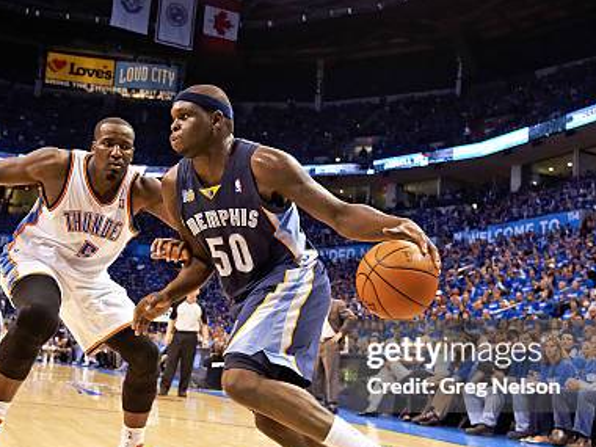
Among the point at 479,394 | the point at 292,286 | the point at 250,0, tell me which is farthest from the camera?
the point at 250,0

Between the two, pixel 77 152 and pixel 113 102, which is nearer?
pixel 77 152

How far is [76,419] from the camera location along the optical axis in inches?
273

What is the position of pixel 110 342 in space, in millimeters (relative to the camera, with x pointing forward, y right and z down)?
(4086, -1046, 665)

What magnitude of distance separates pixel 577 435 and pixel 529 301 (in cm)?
696

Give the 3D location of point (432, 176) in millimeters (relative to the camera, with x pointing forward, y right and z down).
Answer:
(33059, 5847, -2041)

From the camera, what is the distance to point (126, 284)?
31.2 m

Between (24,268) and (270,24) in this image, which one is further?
(270,24)

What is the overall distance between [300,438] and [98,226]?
6.03ft

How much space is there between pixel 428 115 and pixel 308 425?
30341mm

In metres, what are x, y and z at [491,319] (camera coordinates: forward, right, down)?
(9.02, 2.32, 1.15)

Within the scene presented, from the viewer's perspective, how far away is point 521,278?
1827 centimetres

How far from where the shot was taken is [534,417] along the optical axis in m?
8.09

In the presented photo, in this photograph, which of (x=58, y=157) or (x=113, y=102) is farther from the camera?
(x=113, y=102)

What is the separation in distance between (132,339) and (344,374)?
23.8 ft

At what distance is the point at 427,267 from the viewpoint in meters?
2.88

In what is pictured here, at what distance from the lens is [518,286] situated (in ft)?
58.5

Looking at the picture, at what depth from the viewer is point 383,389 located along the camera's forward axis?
1018 cm

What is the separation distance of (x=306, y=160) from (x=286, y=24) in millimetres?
5850

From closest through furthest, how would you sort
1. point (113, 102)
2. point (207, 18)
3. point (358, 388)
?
point (358, 388) → point (207, 18) → point (113, 102)

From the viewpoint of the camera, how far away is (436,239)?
26.6 metres

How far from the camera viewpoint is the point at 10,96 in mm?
35373

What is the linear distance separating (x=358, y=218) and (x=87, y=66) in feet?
106
